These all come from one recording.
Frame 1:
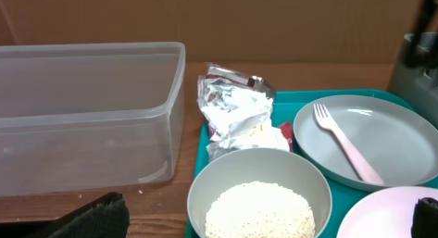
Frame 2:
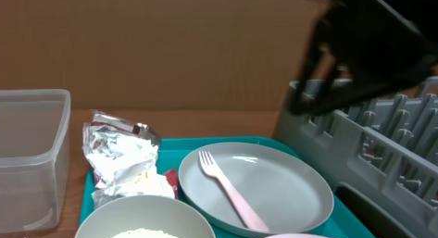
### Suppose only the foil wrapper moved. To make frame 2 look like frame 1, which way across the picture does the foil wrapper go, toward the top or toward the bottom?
toward the top

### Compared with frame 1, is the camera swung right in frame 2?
yes

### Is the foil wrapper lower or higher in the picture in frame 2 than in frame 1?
lower

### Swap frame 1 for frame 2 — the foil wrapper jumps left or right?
left

